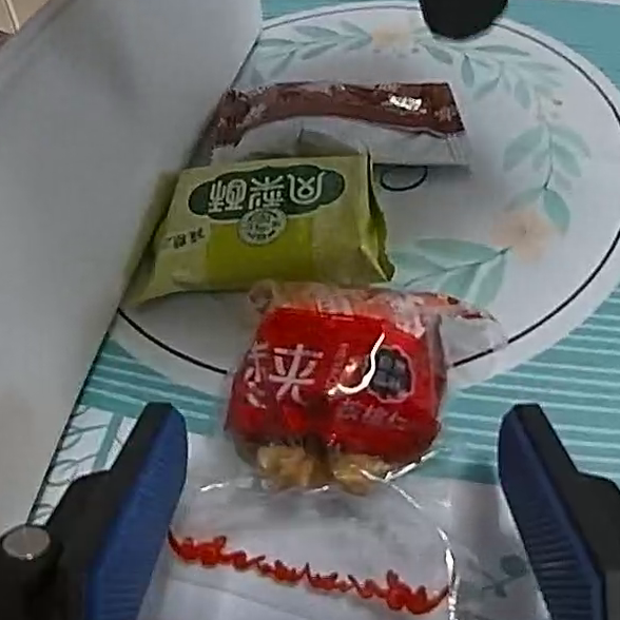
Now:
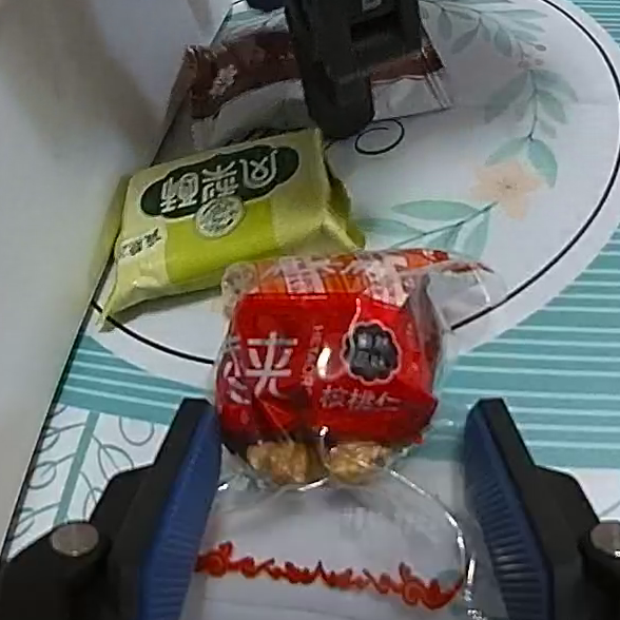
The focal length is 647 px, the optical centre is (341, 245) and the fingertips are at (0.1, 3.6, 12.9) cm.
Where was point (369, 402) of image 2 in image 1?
[381, 418]
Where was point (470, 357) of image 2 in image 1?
[478, 388]
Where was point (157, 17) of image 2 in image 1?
[204, 33]
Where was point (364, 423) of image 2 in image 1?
[373, 437]
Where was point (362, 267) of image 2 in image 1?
[387, 299]
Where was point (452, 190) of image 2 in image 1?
[472, 231]
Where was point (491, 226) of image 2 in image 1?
[507, 268]
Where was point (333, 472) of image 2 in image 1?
[338, 479]
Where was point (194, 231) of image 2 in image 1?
[236, 235]
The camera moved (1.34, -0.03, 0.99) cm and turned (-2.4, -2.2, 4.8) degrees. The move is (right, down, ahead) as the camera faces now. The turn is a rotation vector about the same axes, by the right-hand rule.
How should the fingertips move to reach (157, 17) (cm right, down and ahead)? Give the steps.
Match in image 1: (204, 33)
Lens distortion: too large to triangulate
Depth by eye ~ 19.4 cm
Right of the camera ~ -6.0 cm
Down from the camera ~ -7.4 cm
Offset = (right, down, depth) - fingertips = (-6.0, -7.4, 19.4) - (0.1, 3.6, 12.9) = (-6.1, -11.0, 6.5) cm
Between the fingers? no
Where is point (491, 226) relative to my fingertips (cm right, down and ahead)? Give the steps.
Match in image 1: (507, 268)
Lens distortion: small
Corrected for the turn = (507, 268) rotated by (2.4, 2.2, -4.8) degrees = (534, 226)
Shift in x = 534 - 491 = 43 px
Pixels from centre = 534 - 341 = 193 px
Depth = (focal length * move right - pixels from centre * move ahead) / shift = (647 * 1.34 - 193 * 0.99) / 43 = (866.98 - 191.07) / 43 = 675.91 / 43 = 15.7 cm
Right of the camera = (x - centre x) * depth / focal length = (491 - 341) * 15.7 / 647 = 3.6 cm
Down from the camera = (y - centre y) * depth / focal length = (226 - 245) * 15.7 / 647 = -0.5 cm
Offset = (right, down, depth) - fingertips = (3.6, -0.5, 15.7) - (0.1, 3.6, 12.9) = (3.5, -4.1, 2.8) cm
Between the fingers? no
